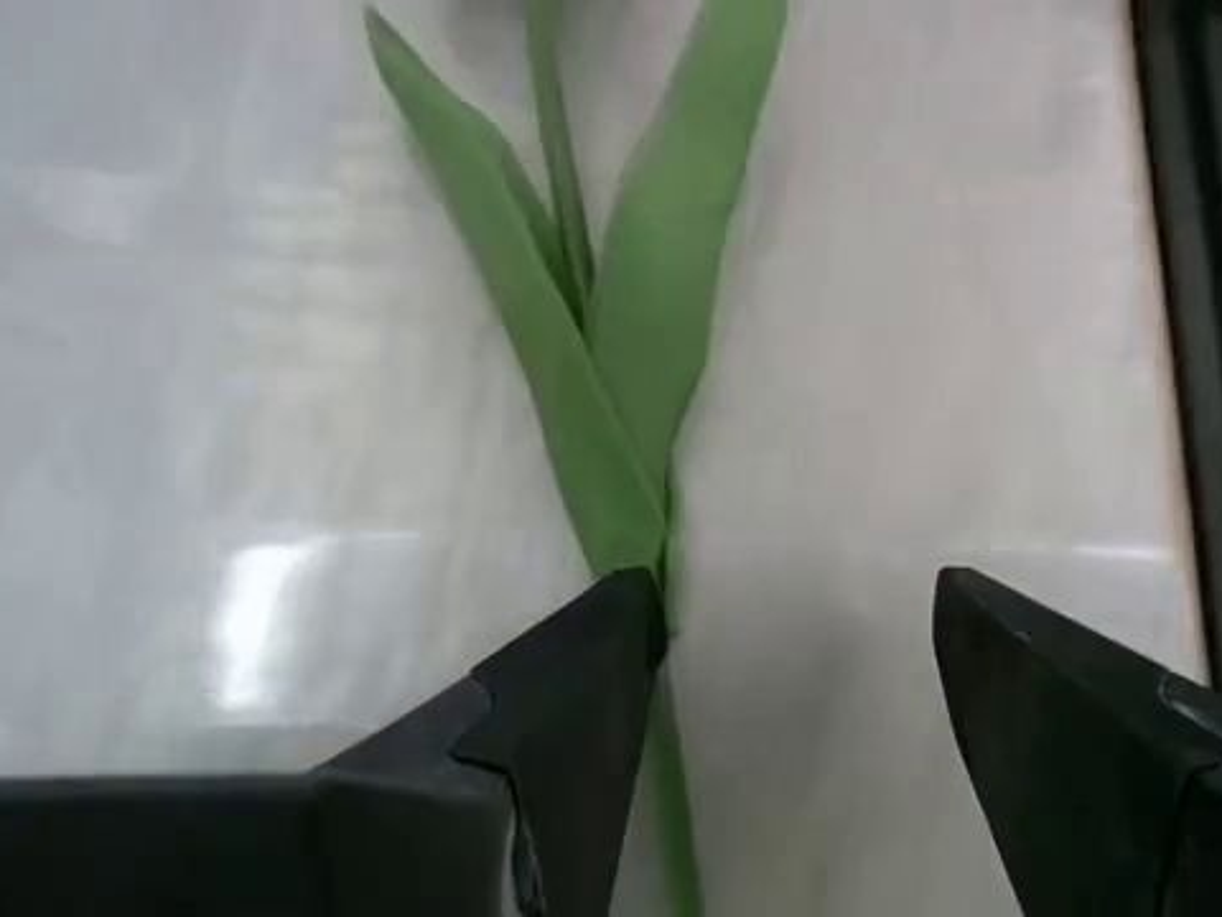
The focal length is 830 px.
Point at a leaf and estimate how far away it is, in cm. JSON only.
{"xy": [686, 169], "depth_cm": 13.1}
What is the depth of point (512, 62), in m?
0.132
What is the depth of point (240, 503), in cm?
10.8
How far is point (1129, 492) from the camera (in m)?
0.136
